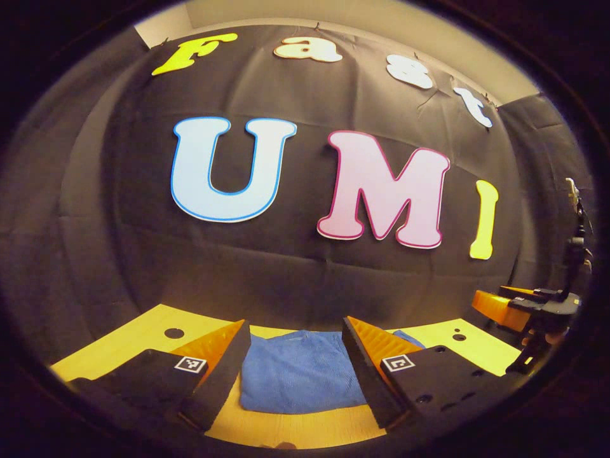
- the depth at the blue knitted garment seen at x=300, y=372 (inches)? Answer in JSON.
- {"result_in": 13.2}
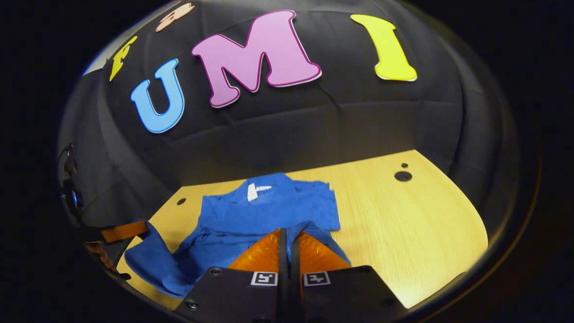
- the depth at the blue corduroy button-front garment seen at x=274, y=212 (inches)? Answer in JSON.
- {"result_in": 14.6}
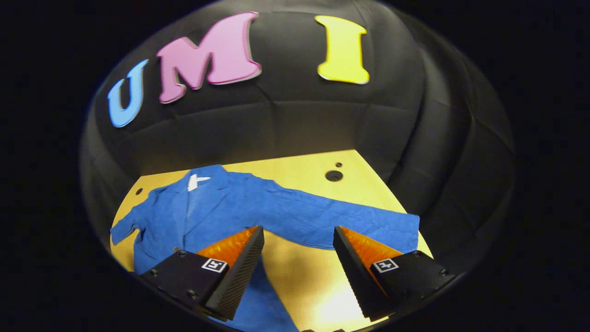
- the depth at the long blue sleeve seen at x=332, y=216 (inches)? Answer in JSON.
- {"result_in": 12.6}
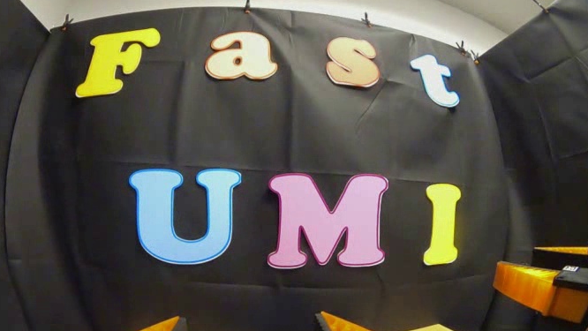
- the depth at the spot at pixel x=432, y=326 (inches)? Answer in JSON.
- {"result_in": 32.1}
